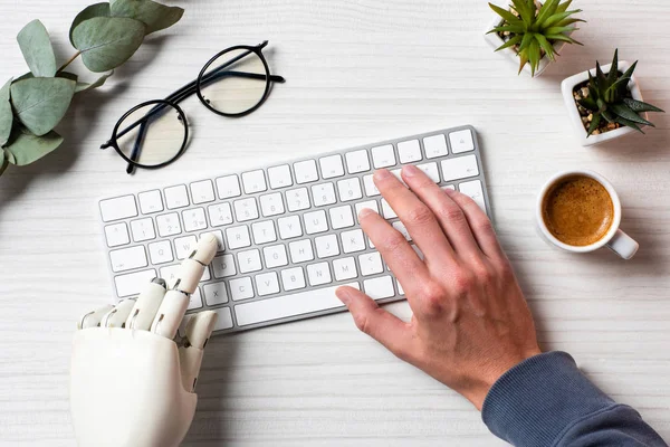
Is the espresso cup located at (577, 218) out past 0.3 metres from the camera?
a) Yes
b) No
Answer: a) Yes
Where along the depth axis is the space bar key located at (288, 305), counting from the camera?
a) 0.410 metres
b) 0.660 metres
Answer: b) 0.660 metres
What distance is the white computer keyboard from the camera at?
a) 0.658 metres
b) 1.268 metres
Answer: a) 0.658 metres
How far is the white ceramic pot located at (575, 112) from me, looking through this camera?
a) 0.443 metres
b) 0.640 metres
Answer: b) 0.640 metres
